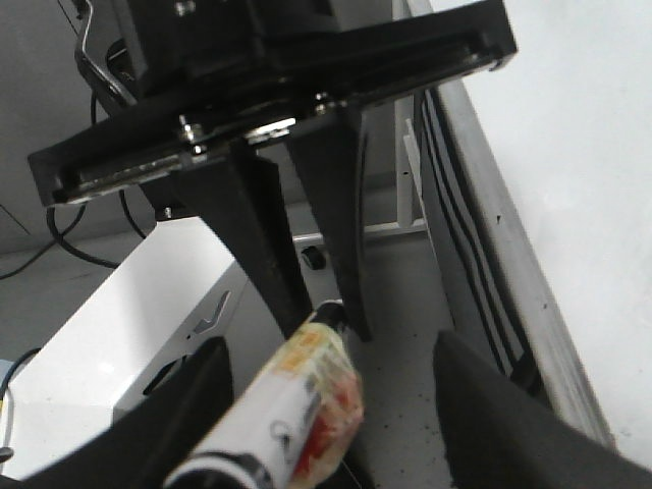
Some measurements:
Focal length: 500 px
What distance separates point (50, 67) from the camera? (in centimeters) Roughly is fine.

The depth is 104 centimeters.

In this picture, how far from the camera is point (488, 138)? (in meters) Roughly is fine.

It's 0.33 meters away.

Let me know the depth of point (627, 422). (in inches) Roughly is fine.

The depth is 8 inches.

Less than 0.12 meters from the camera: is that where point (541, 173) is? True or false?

False

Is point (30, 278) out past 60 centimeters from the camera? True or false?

True

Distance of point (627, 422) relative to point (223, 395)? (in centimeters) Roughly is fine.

19 centimeters or so.

